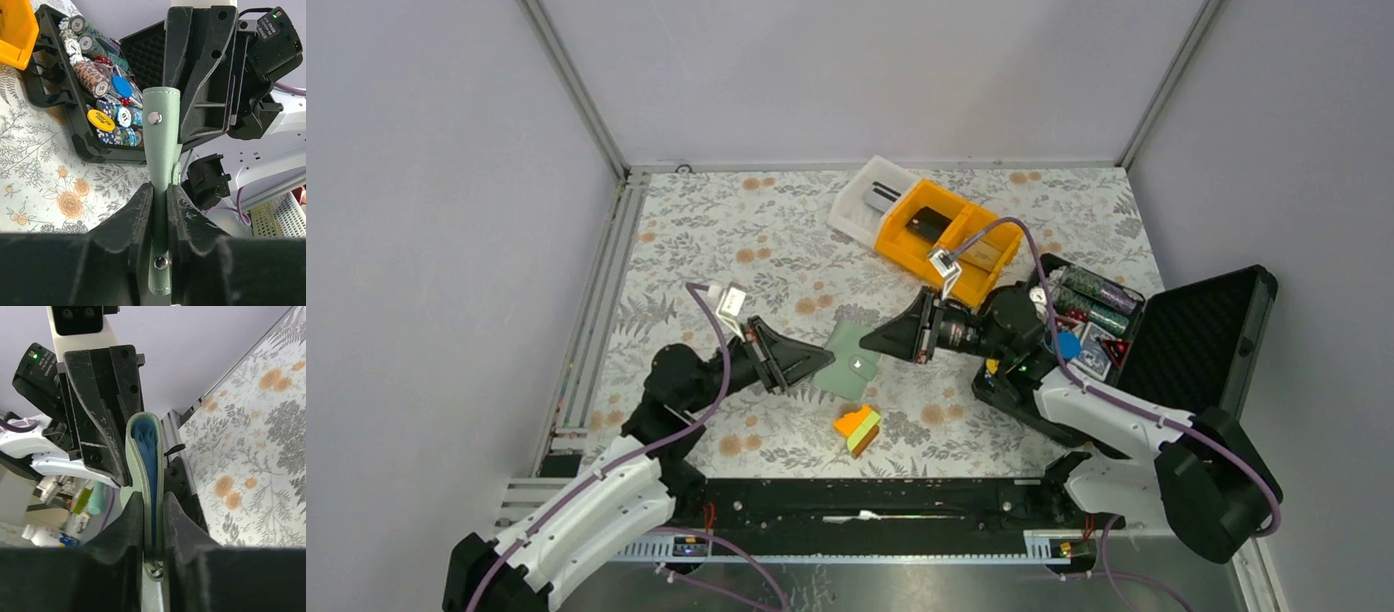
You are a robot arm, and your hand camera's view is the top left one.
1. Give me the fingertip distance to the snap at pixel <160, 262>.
It's 3.7 cm.
